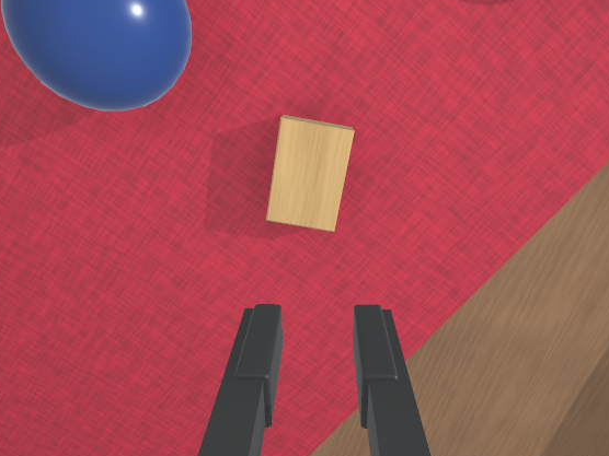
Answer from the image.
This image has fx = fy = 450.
**Question:** which is deeper the block at [309, 173] or the ball at [100, 34]
**Answer:** block

**Question:** Along the viewing direction, how far away is the spot at [486, 6]? Answer in centimeters. Number only.
**Answer:** 20.3

**Question:** the depth at the spot at [294, 209]? Answer in centimeters. Number only.
**Answer:** 21.9

**Question:** In this picture, how far from the camera is the spot at [44, 158]? Answer in centimeters. Number only.
**Answer:** 23.4

**Question:** Depth reading at the spot at [186, 222]? Answer in centimeters. Number only.
**Answer:** 24.2

**Question:** How far is the spot at [366, 265] from where the picture was taken? Answer in centimeters. Number only.
**Answer:** 24.6

**Question:** Checking: how far is the spot at [38, 394] from my camera right now? Answer in centimeters. Number only.
**Answer:** 28.2

